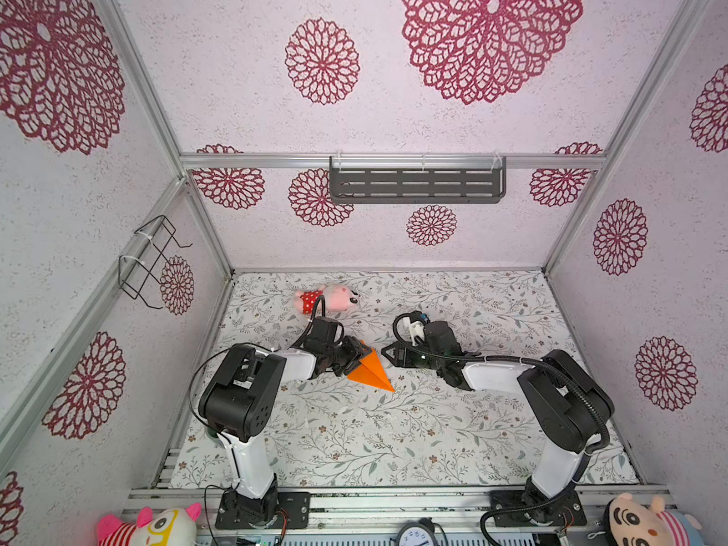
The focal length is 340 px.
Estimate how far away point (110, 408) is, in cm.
72.5
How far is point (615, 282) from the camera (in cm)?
96.0
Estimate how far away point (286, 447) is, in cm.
84.9
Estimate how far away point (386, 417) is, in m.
0.895
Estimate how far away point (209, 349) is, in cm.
105.3
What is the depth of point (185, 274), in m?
1.017
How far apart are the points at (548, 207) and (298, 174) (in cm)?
79.1
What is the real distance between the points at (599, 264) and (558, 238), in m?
0.190
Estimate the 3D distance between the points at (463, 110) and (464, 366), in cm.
64.6
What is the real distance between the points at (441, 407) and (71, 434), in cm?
79.9
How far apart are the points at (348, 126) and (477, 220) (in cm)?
51.4
